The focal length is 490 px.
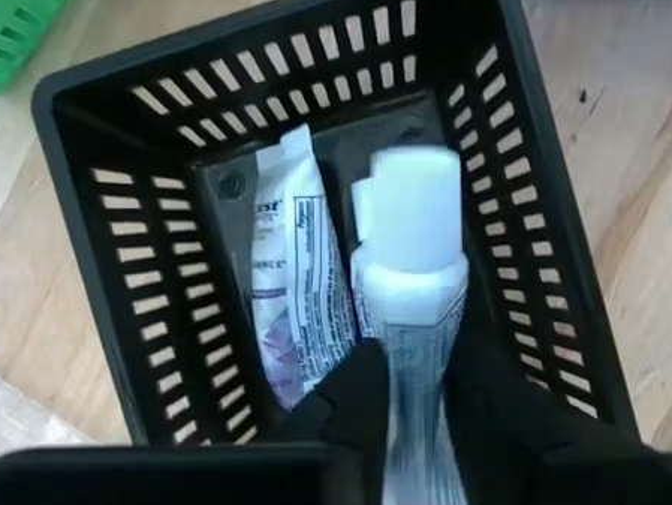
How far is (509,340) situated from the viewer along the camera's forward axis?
156 mm

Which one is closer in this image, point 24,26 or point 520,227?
point 520,227

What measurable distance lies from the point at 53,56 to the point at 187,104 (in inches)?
2.95

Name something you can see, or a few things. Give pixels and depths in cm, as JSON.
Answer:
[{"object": "small white tube", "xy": [416, 339], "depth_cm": 9.3}]

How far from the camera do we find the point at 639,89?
15.9cm

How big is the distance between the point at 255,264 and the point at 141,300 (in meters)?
0.038

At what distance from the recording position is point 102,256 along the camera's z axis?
0.407 feet

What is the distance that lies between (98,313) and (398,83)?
0.361 feet

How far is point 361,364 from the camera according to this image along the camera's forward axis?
3.31 inches

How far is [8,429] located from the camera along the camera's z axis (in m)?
0.188

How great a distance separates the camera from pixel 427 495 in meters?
0.094

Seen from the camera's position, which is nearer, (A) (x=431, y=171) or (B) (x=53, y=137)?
(A) (x=431, y=171)

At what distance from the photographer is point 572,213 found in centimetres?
11.2

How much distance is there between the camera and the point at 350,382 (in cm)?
7.6

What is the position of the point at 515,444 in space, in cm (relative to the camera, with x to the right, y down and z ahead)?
(2.3, 2.5, 6.1)

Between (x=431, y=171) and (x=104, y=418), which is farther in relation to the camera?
(x=104, y=418)

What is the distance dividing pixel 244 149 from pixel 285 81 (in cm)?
3.7

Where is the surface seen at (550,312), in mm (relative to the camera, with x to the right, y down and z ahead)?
(58, 16, 127)
